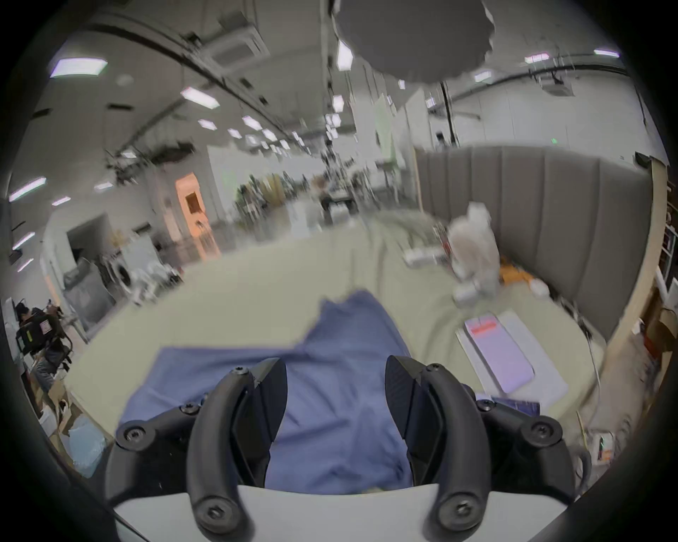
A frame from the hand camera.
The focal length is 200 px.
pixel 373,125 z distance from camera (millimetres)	4682
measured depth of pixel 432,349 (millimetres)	323
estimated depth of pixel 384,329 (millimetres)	390
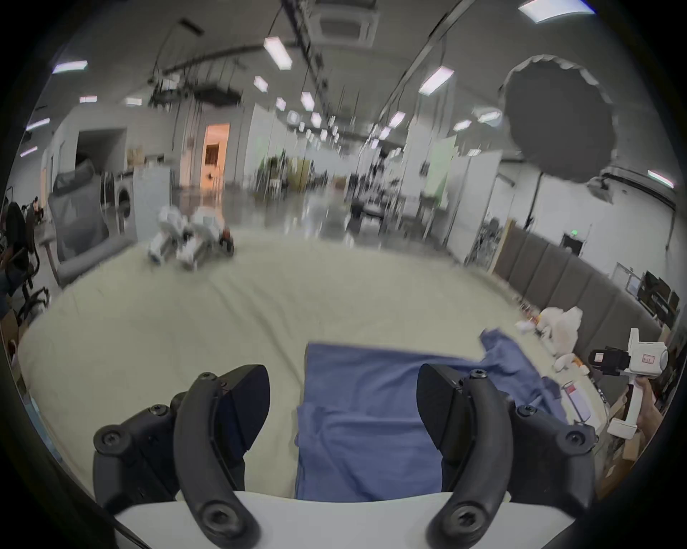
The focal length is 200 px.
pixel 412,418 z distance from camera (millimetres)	276
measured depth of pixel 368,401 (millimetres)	302
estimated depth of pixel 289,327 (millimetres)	433
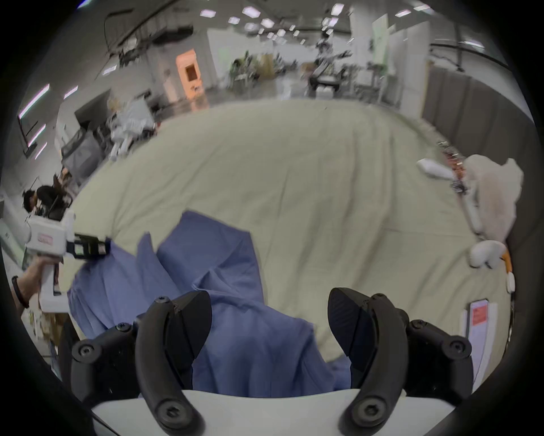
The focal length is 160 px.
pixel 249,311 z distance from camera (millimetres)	151
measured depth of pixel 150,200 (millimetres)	299
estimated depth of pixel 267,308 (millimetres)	151
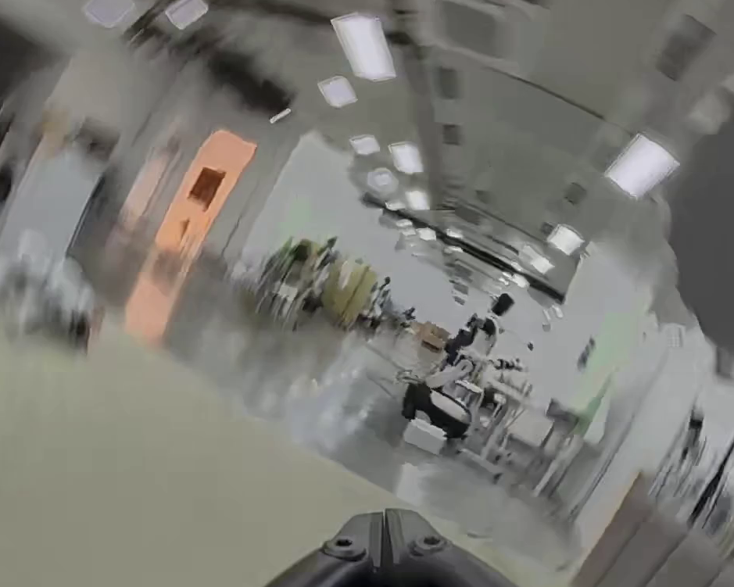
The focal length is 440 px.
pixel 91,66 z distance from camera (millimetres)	5860
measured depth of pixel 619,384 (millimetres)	3672
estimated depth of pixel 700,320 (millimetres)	1053
